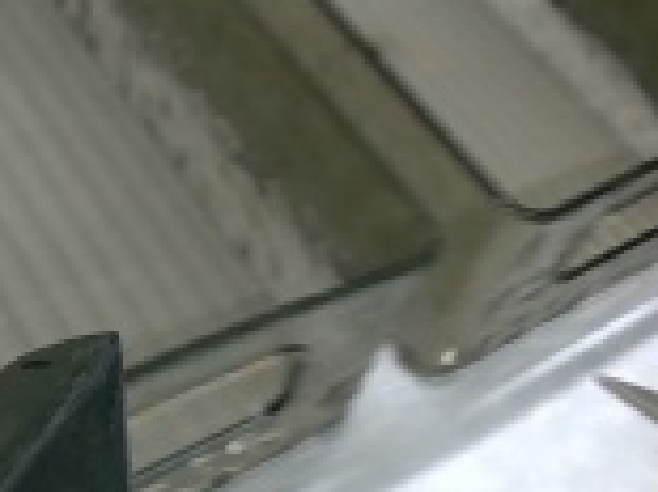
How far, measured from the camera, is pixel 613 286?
0.31 metres

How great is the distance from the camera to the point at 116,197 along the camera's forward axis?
0.29 m

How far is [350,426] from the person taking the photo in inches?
10.12

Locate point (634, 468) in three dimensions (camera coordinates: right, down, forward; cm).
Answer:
(9.2, 6.7, 26.9)

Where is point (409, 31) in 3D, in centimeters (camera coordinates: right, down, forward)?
(3.3, -8.6, 38.0)

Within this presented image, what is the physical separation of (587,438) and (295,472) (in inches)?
3.64

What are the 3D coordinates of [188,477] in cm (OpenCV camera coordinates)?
(-3.3, 5.5, 21.6)

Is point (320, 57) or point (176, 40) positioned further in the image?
point (176, 40)

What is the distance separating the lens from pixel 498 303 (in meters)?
0.25

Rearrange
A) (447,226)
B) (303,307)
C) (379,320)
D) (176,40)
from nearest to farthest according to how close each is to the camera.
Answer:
(303,307) < (379,320) < (447,226) < (176,40)

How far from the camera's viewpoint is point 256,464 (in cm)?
23.8

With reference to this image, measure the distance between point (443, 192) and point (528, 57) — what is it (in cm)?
18.1

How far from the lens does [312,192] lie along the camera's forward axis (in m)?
0.24

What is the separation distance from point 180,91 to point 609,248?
13.9cm

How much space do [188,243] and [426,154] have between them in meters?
0.09

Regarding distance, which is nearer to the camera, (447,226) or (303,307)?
(303,307)

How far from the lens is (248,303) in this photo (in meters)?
0.27

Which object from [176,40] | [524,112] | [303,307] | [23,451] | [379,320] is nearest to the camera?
[23,451]

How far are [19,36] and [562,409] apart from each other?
21.9 centimetres

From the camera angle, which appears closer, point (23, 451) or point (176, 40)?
point (23, 451)

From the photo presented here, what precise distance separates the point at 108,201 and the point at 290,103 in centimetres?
7.7

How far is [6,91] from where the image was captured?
12.04 inches

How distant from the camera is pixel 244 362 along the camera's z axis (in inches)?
7.23
